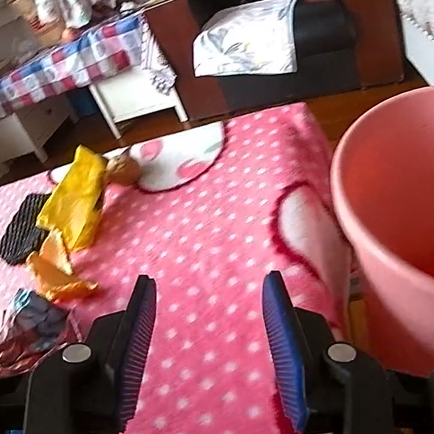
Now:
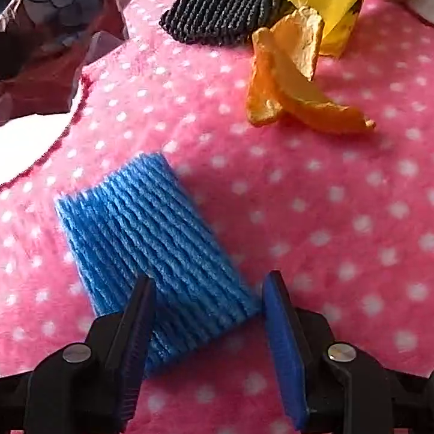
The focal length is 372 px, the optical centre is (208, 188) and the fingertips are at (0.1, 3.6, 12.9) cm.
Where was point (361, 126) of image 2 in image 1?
[89, 290]
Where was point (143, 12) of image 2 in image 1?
out of view
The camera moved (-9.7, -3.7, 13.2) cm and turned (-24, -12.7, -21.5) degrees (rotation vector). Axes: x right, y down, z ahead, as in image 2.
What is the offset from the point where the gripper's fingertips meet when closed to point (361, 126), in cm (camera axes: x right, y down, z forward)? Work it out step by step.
In image 1: (89, 290)
Lens distortion: too large to triangulate
Depth ≈ 14.9 cm
Right of the camera ≈ 6.6 cm
Down from the camera ≈ -2.7 cm
Offset = (right, down, depth) - fingertips = (6.6, -2.7, 14.9) - (0.1, 3.6, 12.9) = (6.5, -6.3, 2.0) cm
Would the fingertips close on that exact spot? no
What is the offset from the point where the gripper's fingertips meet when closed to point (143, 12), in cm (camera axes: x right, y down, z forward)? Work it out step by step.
In image 1: out of view, so can't triangulate
Depth ≈ 28.1 cm
Right of the camera ≈ -5.4 cm
Down from the camera ≈ -14.7 cm
Offset = (right, down, depth) - fingertips = (-5.4, -14.7, 28.1) - (0.1, 3.6, 12.9) = (-5.5, -18.3, 15.2) cm
Would the fingertips close on that exact spot? no
